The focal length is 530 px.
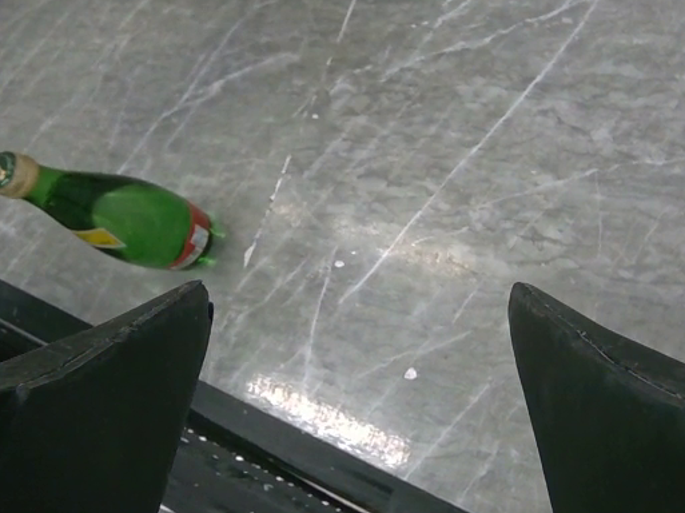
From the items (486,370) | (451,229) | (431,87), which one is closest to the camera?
(486,370)

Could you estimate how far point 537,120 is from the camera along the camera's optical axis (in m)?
0.41

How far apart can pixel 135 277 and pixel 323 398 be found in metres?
0.23

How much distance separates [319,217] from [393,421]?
17.8cm

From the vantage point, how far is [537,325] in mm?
122

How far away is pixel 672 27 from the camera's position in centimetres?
38.2

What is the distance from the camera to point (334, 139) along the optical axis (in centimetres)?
46.8

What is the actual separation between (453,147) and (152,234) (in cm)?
25.0

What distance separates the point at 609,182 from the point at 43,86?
621 mm

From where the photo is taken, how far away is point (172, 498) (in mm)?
446

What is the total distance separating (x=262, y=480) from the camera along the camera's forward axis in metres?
0.43

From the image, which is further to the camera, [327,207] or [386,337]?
[327,207]

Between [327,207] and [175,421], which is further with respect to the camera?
[327,207]

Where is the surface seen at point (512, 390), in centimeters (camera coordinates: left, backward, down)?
(-12.1, -37.1, 9.6)

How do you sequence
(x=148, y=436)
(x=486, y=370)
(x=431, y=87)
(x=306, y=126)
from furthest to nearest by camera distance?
1. (x=306, y=126)
2. (x=431, y=87)
3. (x=486, y=370)
4. (x=148, y=436)

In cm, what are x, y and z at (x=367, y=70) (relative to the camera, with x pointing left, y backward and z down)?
(-2.3, -47.1, -17.0)

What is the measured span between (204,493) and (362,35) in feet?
1.38

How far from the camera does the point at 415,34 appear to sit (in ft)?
1.51

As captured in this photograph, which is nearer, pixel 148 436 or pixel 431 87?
pixel 148 436

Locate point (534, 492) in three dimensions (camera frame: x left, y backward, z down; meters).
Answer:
(-0.130, -0.353, 0.159)

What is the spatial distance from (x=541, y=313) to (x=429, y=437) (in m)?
0.29

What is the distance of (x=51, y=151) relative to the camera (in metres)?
0.59

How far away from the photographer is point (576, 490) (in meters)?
0.10
